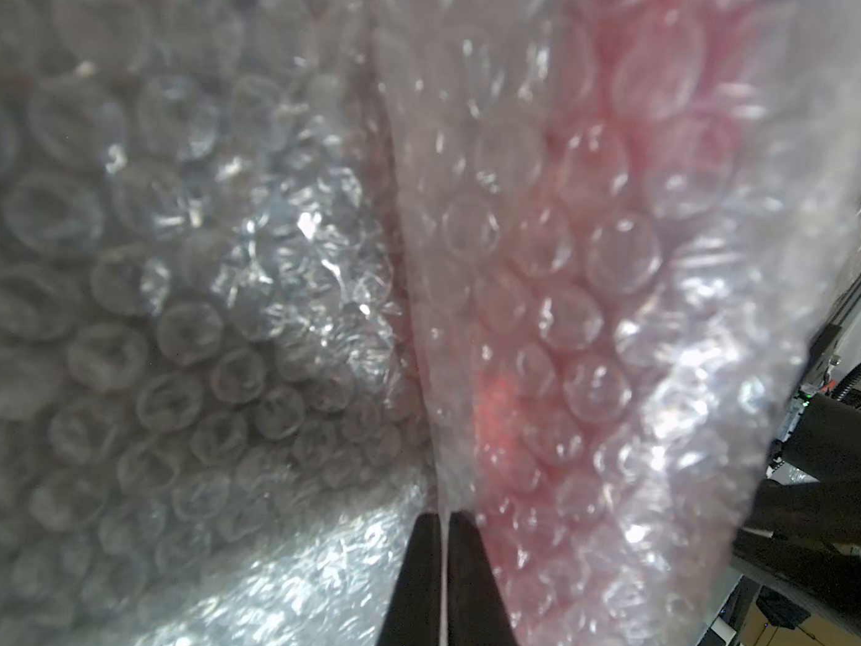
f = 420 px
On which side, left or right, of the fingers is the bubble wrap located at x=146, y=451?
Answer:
left
